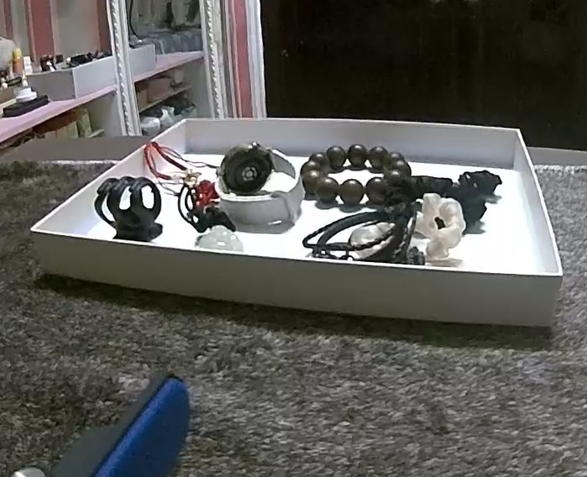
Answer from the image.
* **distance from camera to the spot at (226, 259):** 27.7 cm
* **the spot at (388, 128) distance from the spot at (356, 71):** 151.1 cm
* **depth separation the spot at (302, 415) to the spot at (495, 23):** 141.1 cm
